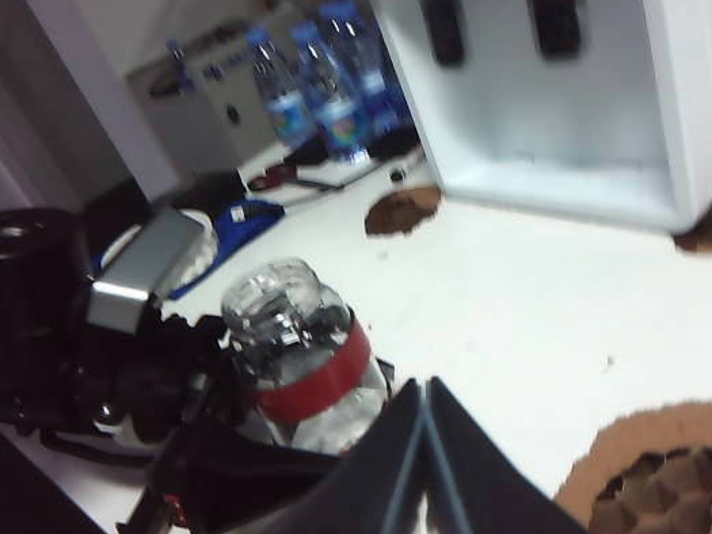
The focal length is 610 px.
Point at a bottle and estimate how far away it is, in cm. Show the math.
Location: (312, 372)
Edges: (249, 384), (362, 331)
Apparent size = √((362 − 249)² + (384 − 331)²) = 125 px
True size ≈ 5.6 cm
Depth = focal length × true size / apparent size = 610 × 5.6 / 125 = 27.3 cm
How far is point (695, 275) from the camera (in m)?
0.38
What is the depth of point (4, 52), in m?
3.54
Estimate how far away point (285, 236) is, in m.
0.66
